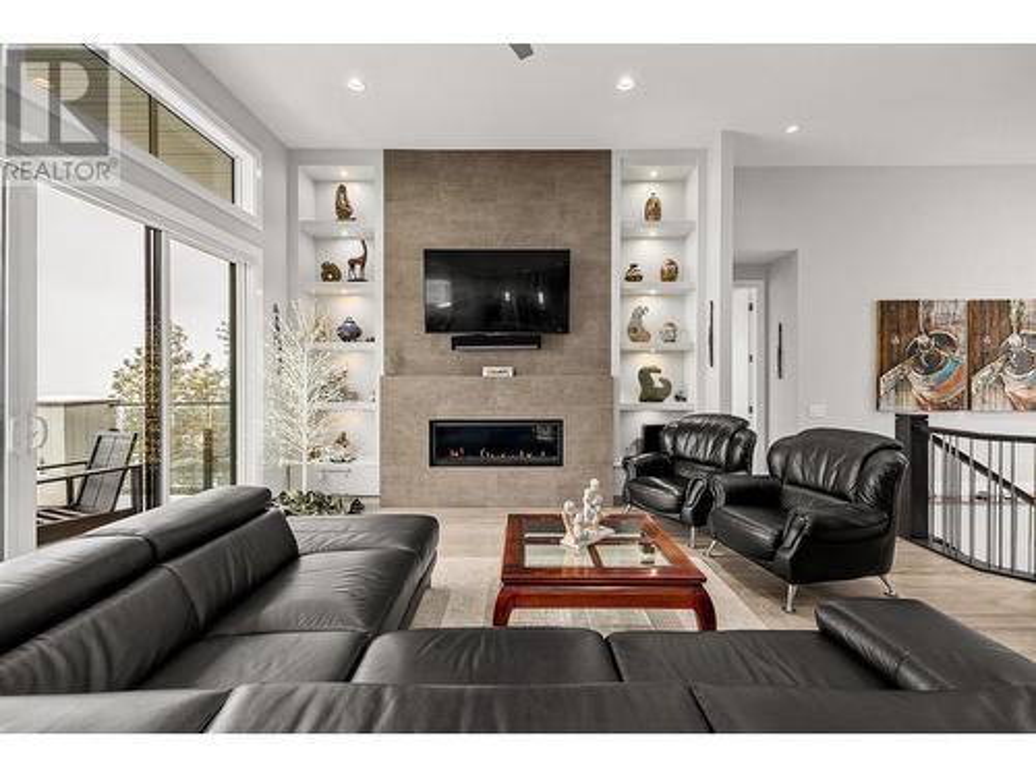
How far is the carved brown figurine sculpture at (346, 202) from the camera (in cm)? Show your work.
Opposite edges: (340, 183), (347, 221)
Physical size ≈ 37.9 cm
Apparent size = √((347 - 340)² + (221 - 183)²) = 39 px
Focal length ≈ 600 px
Depth = focal length × physical size / apparent size = 600 × 37.9 / 39 = 583.1 cm
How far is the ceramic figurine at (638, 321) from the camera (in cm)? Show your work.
Opposite edges: (637, 305), (639, 342)
Physical size ≈ 36.3 cm
Apparent size = √((639 - 637)² + (342 - 305)²) = 37 px
Depth = focal length × physical size / apparent size = 600 × 36.3 / 37 = 588.6 cm
